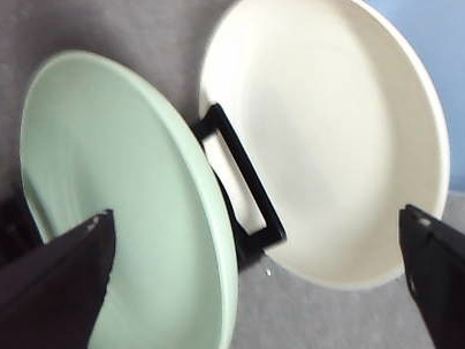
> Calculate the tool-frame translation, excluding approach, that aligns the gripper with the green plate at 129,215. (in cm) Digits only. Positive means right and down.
(-7.6, 9.0)
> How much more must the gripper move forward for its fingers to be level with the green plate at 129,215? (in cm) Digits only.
15.4
